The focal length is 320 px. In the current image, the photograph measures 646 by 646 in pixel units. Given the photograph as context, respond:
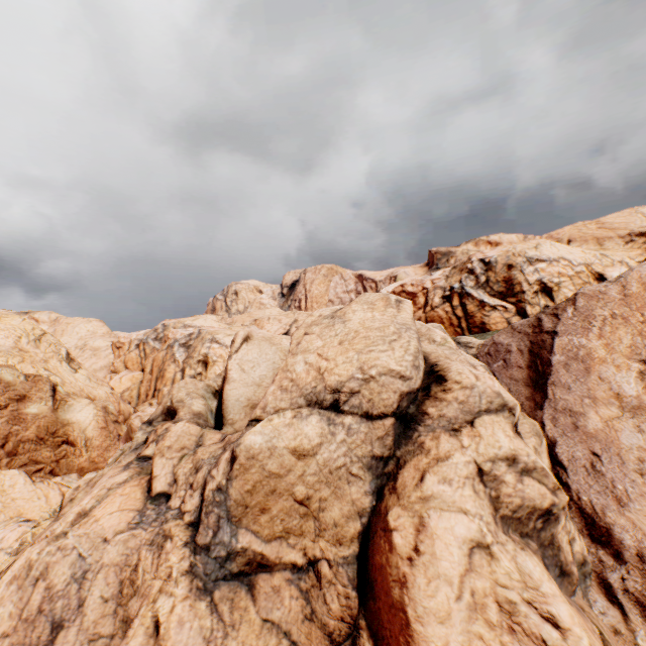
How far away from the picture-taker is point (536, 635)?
2.77m

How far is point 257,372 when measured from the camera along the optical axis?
26.1ft

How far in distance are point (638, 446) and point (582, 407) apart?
2.64 ft

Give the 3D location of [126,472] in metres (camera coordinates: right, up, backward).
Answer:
(-3.87, -2.96, -6.37)

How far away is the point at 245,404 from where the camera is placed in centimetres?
744

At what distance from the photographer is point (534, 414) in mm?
5711

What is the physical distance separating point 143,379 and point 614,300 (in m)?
62.6

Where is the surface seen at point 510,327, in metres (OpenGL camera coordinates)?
(3.98, -0.10, -6.87)

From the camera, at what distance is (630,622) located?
13.5 feet

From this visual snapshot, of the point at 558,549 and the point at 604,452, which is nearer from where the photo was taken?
the point at 558,549

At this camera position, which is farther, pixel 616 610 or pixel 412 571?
pixel 616 610

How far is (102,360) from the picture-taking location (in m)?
66.6

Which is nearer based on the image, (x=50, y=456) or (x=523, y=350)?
(x=523, y=350)

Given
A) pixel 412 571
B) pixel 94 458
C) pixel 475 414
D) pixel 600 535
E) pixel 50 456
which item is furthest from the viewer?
pixel 94 458

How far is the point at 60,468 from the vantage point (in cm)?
2691

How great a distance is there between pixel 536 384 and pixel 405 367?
3.16 metres

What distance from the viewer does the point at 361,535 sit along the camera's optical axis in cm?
428

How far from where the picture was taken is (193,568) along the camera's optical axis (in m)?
4.46

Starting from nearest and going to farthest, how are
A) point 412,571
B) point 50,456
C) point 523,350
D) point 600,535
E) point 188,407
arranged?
point 412,571 → point 600,535 → point 523,350 → point 188,407 → point 50,456

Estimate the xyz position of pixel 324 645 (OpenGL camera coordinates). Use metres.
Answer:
(0.02, -3.97, -3.98)

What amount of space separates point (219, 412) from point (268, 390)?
4.80 meters

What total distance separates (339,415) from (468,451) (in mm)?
1718

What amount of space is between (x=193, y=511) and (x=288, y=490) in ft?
5.83
